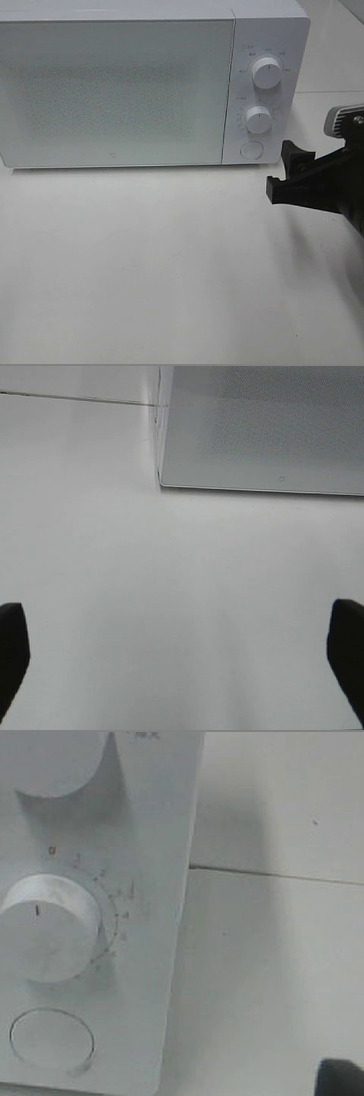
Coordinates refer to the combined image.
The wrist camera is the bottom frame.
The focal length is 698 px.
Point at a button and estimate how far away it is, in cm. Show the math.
Location: (52, 1042)
Edges: (10, 1032), (93, 1047)
Size in pixels = sqrt((93 - 10)^2 + (1047 - 1032)^2) = 84 px
Actual size: about 3.5 cm
Distance from the camera = focal length * actual size / size in pixels = 698 * 3.5 / 84 = 29.1 cm
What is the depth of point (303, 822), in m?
0.60
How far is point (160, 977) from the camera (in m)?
0.27
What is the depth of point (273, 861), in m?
0.54
